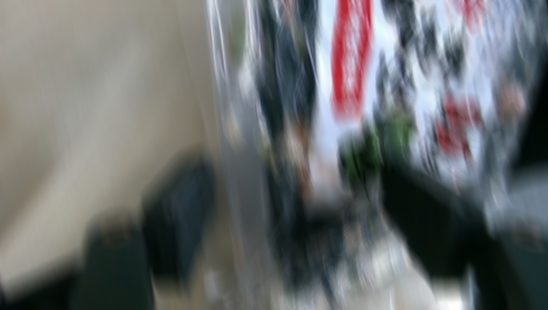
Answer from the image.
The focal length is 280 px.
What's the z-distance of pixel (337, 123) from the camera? roughly 9 cm
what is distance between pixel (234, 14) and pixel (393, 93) roughly 5 cm
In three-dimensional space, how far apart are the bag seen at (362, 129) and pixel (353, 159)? roughly 1 cm
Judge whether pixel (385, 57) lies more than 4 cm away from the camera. yep
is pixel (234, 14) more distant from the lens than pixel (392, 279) nope
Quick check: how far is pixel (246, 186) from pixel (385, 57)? roughly 6 cm
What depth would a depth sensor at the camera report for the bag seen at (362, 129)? roughly 9 cm
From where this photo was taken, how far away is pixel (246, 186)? roughly 9 cm
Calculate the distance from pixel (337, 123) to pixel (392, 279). roughly 8 cm
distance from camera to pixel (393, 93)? roughly 9 cm
